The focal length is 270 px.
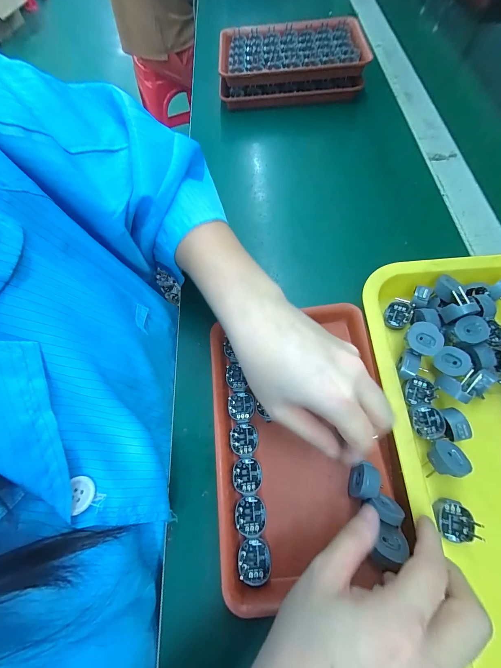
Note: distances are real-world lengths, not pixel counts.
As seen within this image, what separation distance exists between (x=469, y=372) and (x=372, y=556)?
0.560 ft

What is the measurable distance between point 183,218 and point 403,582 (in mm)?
272

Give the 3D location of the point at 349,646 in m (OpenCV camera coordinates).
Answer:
(0.048, 0.151, 0.129)

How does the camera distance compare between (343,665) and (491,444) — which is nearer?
(343,665)

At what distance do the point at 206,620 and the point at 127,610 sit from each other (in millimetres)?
59

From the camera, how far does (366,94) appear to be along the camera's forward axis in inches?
17.65

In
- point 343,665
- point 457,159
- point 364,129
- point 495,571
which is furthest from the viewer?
point 364,129

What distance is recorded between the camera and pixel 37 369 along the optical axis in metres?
0.15

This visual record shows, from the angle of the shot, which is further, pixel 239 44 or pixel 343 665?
pixel 239 44

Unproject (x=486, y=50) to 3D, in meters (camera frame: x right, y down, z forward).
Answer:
(0.639, -0.766, 0.728)

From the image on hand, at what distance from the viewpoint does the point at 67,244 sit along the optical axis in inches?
7.30

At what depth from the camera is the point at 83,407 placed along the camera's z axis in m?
0.17

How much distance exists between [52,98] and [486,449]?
1.430ft

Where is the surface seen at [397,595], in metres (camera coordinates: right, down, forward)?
(0.077, 0.137, 0.140)

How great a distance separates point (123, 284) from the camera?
232mm

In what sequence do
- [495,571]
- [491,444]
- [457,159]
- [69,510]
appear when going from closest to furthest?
[69,510], [495,571], [491,444], [457,159]

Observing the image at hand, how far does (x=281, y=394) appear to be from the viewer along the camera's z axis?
0.555 feet

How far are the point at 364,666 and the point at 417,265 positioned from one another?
297 mm

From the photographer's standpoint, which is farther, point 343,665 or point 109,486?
point 109,486

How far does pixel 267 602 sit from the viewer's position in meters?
0.20

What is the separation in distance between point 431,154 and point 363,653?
21.20 inches

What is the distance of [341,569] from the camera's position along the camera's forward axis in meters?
0.16

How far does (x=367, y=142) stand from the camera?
0.50 metres
